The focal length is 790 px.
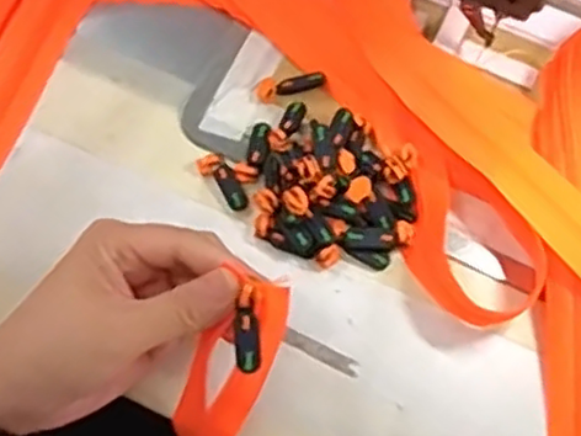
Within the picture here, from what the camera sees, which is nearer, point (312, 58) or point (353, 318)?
point (353, 318)

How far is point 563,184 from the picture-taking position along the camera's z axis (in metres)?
0.400

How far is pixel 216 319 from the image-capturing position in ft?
1.100

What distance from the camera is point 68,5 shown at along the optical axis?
0.453m

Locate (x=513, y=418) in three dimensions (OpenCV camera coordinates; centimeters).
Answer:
(10.9, 9.8, 38.6)

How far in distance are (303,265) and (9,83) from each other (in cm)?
19.3

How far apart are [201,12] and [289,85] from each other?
7.1cm

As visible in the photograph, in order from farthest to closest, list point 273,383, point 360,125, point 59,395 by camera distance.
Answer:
point 360,125
point 273,383
point 59,395

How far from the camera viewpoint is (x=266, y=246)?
411mm

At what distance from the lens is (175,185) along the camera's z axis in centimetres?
42.2

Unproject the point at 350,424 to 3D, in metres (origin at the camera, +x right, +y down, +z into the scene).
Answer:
(0.029, 0.099, 0.379)

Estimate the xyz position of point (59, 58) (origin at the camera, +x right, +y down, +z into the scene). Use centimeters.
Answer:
(-13.2, -9.1, 44.9)

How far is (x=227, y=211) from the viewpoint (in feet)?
1.368

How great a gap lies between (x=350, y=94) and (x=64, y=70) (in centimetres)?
16.3

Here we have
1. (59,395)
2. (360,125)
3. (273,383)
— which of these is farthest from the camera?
(360,125)

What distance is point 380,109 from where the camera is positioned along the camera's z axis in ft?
1.413

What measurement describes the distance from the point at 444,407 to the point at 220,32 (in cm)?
24.0

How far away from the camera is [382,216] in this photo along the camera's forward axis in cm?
40.9

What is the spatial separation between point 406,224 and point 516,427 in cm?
11.3

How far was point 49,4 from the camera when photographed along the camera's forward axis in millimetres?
449

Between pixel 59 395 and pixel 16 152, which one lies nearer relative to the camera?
pixel 59 395

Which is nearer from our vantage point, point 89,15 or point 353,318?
point 353,318

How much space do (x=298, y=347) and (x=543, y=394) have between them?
0.123 m
